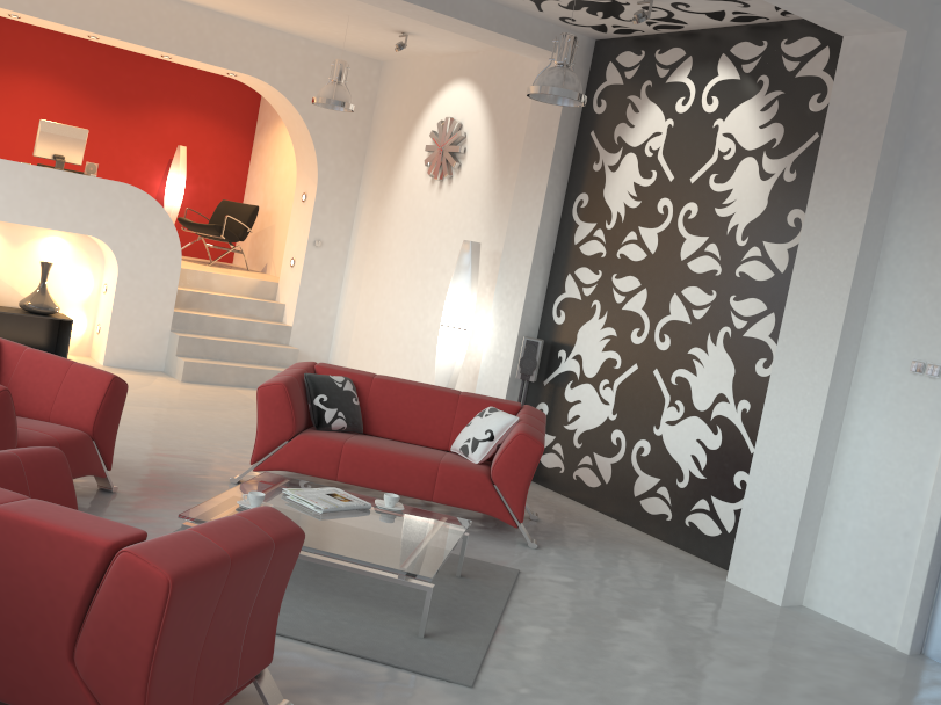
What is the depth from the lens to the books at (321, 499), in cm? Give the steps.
Edge pixels: (282, 491), (370, 508)
Physical span across the line of sight ≈ 45.1 cm
Span in the image = √((370 - 282)² + (508 - 491)²) = 90 px
Focal length ≈ 1030 px
Depth = focal length · physical span / span in the image = 1030 · 45.1 / 90 = 516.1 cm
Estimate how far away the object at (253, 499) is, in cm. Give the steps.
Edge pixels: (238, 502), (265, 496)
Physical span across the line of sight ≈ 12.9 cm
Span in the image = √((265 - 238)² + (502 - 496)²) = 28 px
Depth = focal length · physical span / span in the image = 1030 · 12.9 / 28 = 474.5 cm
